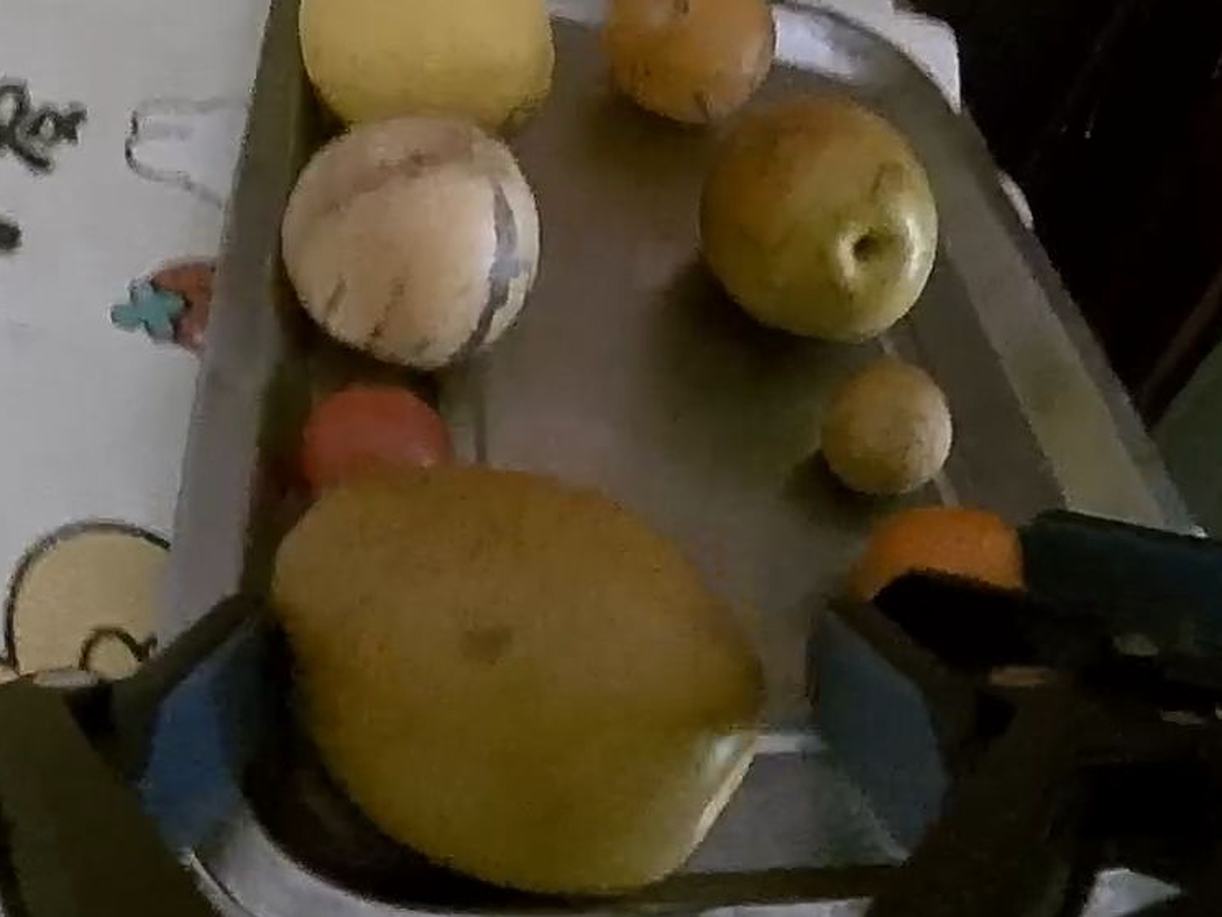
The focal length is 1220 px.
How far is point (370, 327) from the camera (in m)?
0.217
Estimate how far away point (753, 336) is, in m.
0.275
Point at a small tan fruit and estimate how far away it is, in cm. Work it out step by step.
Pixel: (887, 428)
Endpoints: (839, 483), (936, 385)
Span in pixels = sqrt((936 - 839)^2 + (483 - 385)^2) = 138 px
True span: about 2.8 cm
Distance from the camera = focal length * true span / span in pixels = 1220 * 2.8 / 138 = 24.8 cm
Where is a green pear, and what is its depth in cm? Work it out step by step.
Pixel: (822, 235)
Endpoints: (806, 339), (831, 97)
Span in pixels = sqrt((831 - 806)^2 + (339 - 97)^2) = 243 px
True span: about 5.2 cm
Distance from the camera = focal length * true span / span in pixels = 1220 * 5.2 / 243 = 26.1 cm
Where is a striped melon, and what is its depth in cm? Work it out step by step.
Pixel: (411, 235)
Endpoints: (281, 244), (541, 244)
Span in pixels = 541 - 281 = 260 px
True span: about 4.7 cm
Distance from the camera = focal length * true span / span in pixels = 1220 * 4.7 / 260 = 22.1 cm
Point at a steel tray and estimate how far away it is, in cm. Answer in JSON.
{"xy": [649, 367], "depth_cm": 25.7}
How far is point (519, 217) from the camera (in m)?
0.220
